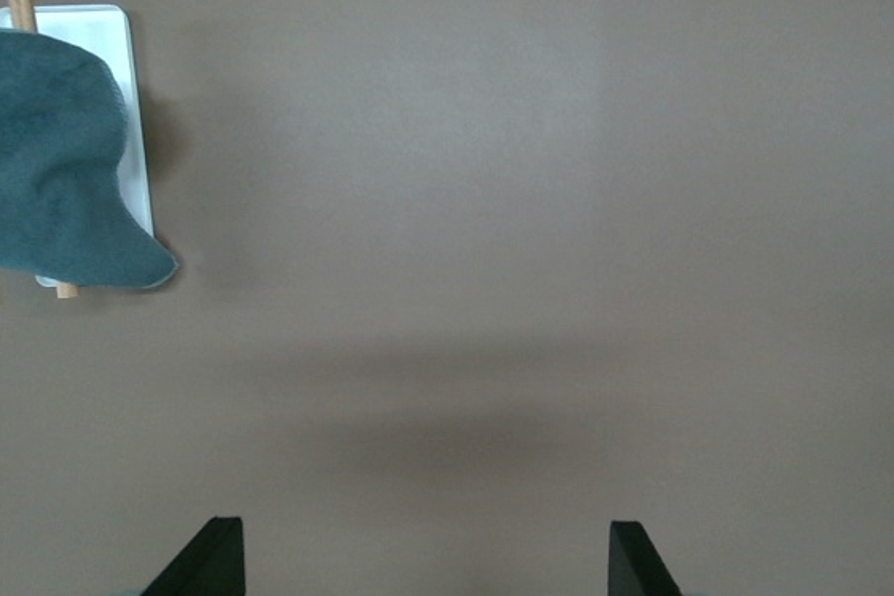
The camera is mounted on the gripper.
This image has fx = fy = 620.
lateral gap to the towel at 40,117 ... 11 inches to the left.
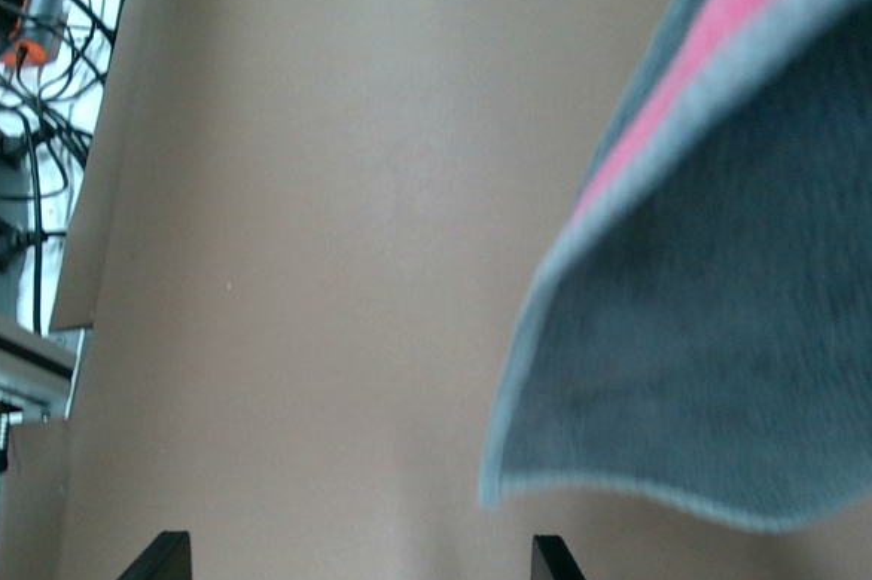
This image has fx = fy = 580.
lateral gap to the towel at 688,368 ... 5 inches to the right.
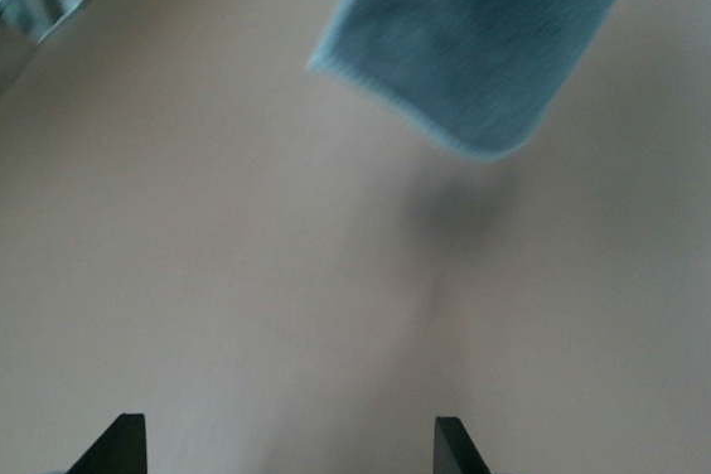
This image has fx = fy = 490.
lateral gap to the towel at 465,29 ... 3 inches to the right.
